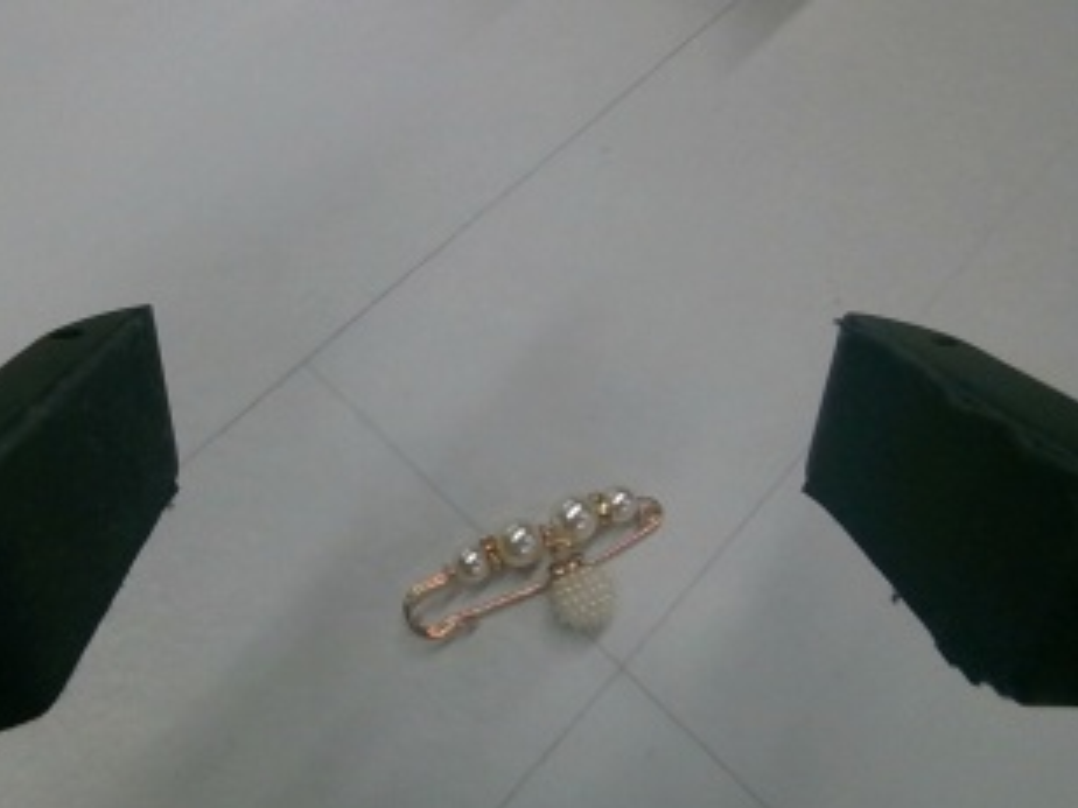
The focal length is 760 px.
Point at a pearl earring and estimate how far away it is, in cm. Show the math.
Position in the image: (624, 515)
Opposite edges: (428, 635), (657, 530)
Apparent span = √((657 - 428)² + (635 - 530)²) = 252 px
True span ≈ 5.2 cm
Depth = focal length · true span / apparent span = 760 · 5.2 / 252 = 15.7 cm
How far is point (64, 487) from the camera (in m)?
0.074
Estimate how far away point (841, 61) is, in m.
0.205
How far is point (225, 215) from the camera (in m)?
0.185
